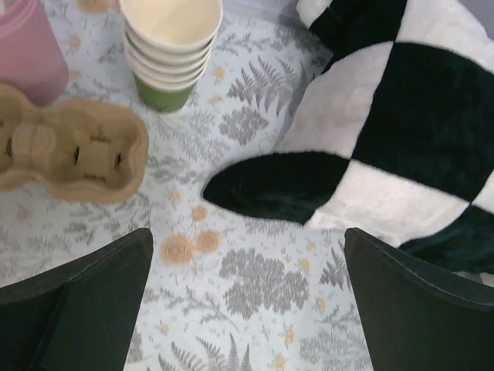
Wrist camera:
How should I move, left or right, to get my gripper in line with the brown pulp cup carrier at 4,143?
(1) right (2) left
2
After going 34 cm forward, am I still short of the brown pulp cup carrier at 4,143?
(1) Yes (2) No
2
